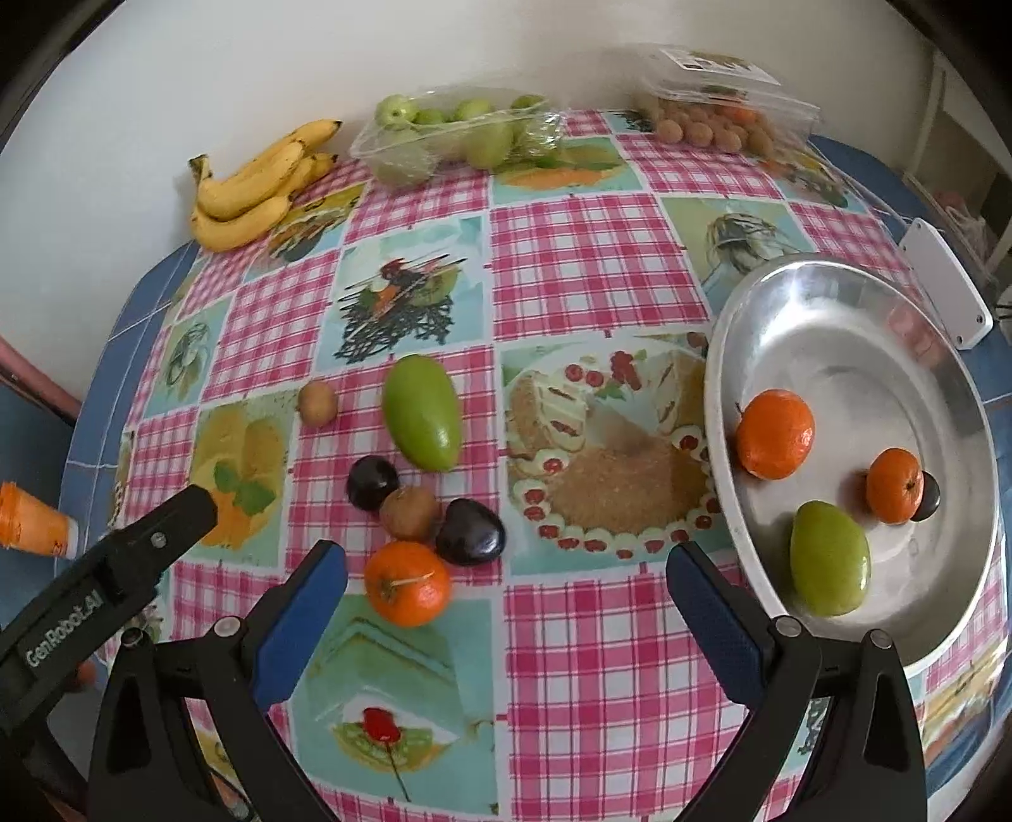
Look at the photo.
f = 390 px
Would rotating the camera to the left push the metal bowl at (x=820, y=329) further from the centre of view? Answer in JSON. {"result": "yes"}
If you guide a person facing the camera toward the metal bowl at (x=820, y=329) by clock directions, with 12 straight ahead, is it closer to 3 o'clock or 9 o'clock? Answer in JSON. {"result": "9 o'clock"}
